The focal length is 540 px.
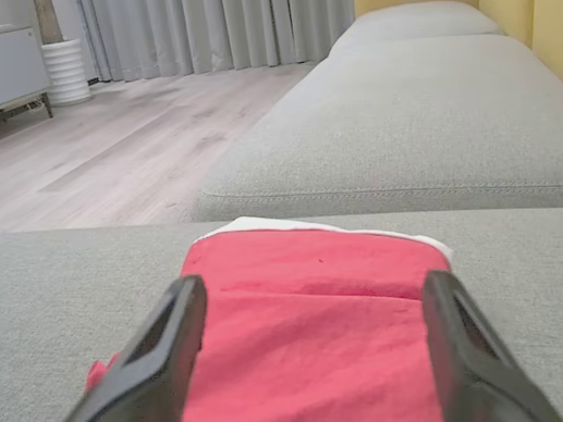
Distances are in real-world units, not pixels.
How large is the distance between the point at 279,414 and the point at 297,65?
356.1cm

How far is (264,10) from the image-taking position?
3.670m

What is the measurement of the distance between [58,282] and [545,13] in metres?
1.321

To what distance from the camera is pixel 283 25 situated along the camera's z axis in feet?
12.093

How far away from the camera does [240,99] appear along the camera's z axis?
9.454ft

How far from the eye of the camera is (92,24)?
12.962ft

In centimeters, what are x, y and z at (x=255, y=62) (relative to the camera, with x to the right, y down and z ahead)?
(-17.9, -102.6, 381.2)

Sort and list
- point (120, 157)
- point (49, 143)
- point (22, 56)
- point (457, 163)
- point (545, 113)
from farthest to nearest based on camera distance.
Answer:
1. point (22, 56)
2. point (49, 143)
3. point (120, 157)
4. point (545, 113)
5. point (457, 163)

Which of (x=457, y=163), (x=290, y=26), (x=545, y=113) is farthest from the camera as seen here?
(x=290, y=26)

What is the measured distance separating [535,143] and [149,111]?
248.8cm

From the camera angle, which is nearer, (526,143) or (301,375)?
(301,375)

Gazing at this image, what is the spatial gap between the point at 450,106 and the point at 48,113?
287.8cm

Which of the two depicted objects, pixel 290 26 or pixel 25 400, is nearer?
pixel 25 400

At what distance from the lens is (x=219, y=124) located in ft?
8.006

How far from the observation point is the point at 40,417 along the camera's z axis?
0.874 ft

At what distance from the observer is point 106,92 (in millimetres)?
3629

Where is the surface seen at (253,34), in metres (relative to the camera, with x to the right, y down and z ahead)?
(-0.190, -1.197, 3.744)

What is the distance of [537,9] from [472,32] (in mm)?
249

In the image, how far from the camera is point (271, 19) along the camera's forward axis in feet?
12.094

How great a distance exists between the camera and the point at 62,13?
3.719m

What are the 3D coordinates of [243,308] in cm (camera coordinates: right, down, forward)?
(-1.7, 4.4, 23.8)

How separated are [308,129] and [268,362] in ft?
1.889
